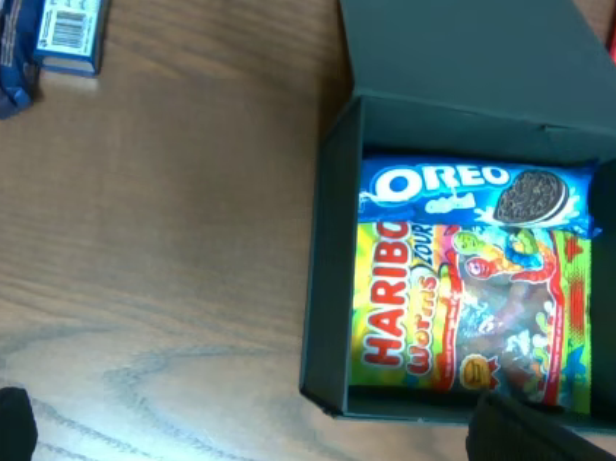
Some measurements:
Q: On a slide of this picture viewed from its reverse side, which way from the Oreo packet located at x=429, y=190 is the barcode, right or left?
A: right
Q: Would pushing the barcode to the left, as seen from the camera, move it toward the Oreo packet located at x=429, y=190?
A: no
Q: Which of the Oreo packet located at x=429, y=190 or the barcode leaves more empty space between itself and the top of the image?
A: the Oreo packet
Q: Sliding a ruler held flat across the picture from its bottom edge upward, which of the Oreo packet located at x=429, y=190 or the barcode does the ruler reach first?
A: the Oreo packet
